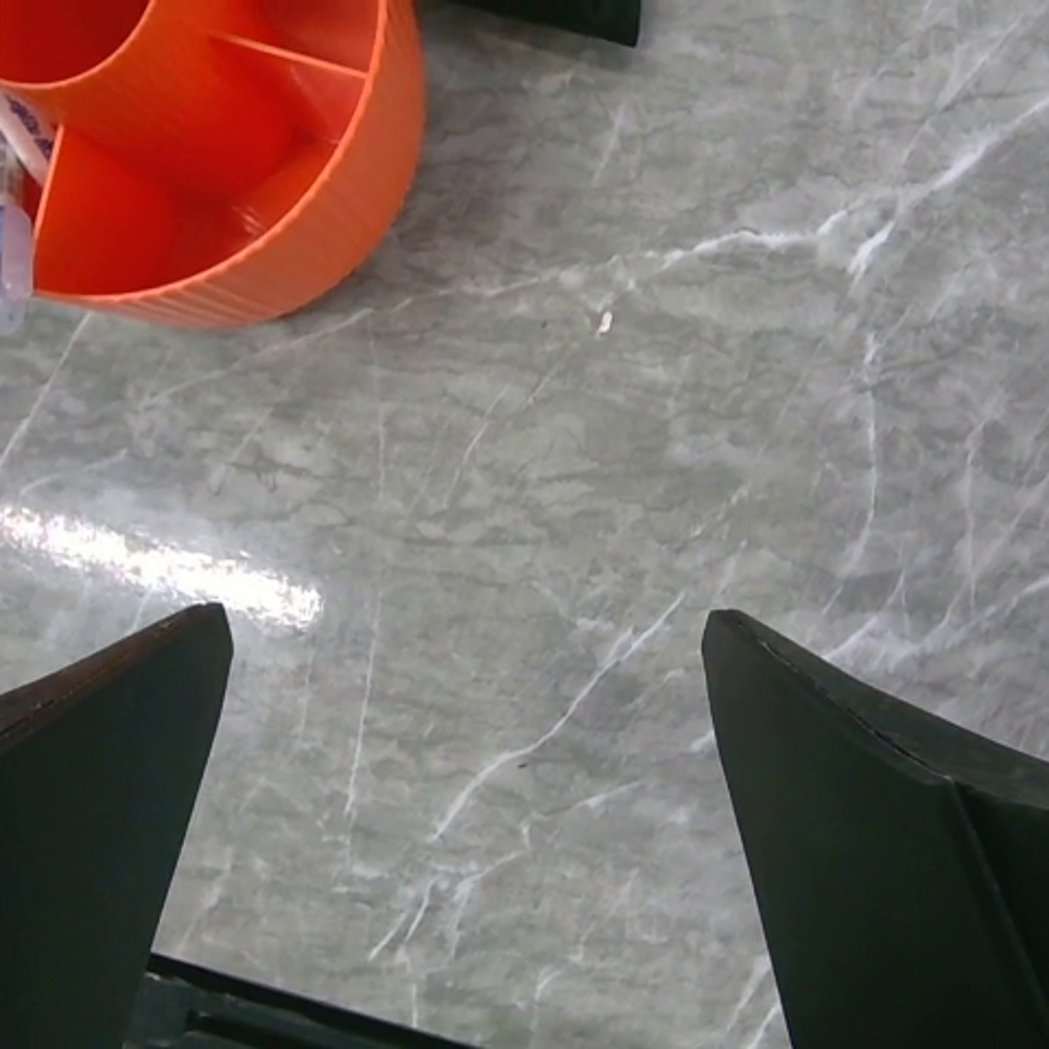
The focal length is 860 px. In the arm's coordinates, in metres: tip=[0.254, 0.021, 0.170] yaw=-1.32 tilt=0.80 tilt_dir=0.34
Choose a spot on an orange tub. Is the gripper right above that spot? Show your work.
Orange tub: at (239, 143)
Where the gripper would land: (525, 533)
Offset right in the image: about -0.079 m
Offset up in the image: about 0.119 m
Image right, in the arm's axes = (cos(yaw), sin(yaw)) = (cos(-1.32), sin(-1.32)) = (0.248, -0.969)
Image up, in the arm's axes = (-sin(yaw), cos(yaw)) = (0.969, 0.248)
Move = offset right * image right + offset up * image up = -0.079 * (0.248, -0.969) + 0.119 * (0.969, 0.248) = (0.096, 0.106) m
Target = tip + move = (0.254, 0.021) + (0.096, 0.106) = (0.350, 0.127) m
Length of the move = sqrt(0.096^2 + 0.106^2) = 0.143 m
Lined up (within 0.02 m)? 0.143 >= 0.02, so no
